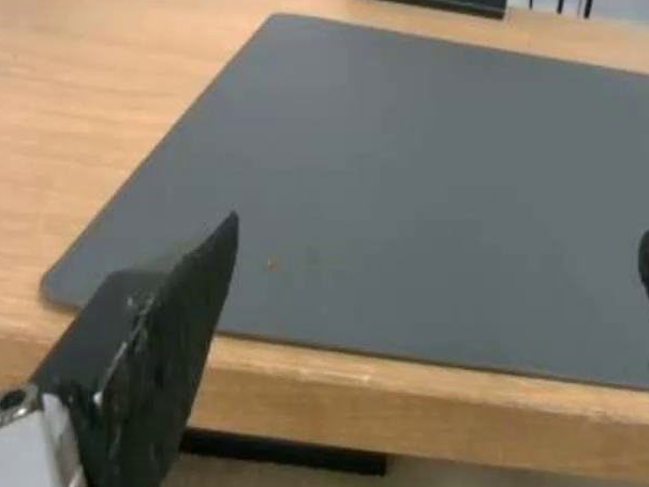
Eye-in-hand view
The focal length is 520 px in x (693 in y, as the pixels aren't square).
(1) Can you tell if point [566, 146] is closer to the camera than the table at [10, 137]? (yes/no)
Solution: no
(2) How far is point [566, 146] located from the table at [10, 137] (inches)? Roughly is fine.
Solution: roughly 13 in
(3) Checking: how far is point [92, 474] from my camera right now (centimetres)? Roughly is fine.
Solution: roughly 8 cm
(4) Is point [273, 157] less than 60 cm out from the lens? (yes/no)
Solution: yes
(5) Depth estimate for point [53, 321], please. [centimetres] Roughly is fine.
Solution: roughly 19 cm
